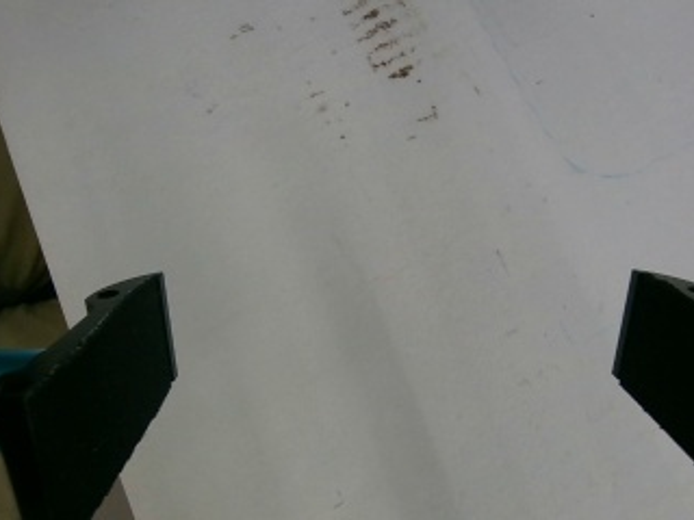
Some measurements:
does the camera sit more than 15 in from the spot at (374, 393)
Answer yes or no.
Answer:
no
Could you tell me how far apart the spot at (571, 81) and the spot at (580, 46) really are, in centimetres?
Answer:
Best guess: 2.6 cm.
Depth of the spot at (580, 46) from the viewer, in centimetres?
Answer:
Depth: 29.7 cm.
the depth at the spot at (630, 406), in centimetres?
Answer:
Somewhere near 25.6 cm.
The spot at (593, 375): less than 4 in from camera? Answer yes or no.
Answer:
no
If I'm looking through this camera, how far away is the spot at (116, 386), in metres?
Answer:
Depth: 0.078 m.
